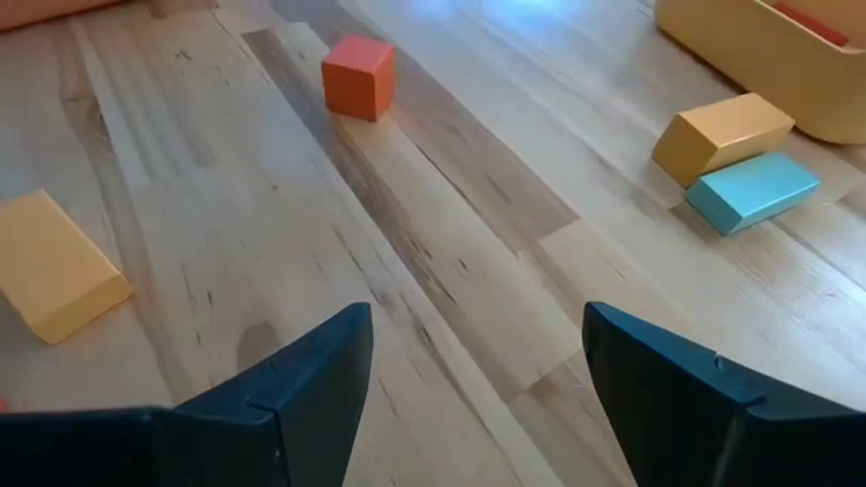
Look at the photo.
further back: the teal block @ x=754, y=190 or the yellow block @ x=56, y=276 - the teal block
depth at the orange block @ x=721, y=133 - 21.7 cm
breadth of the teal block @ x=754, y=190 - 3.2 cm
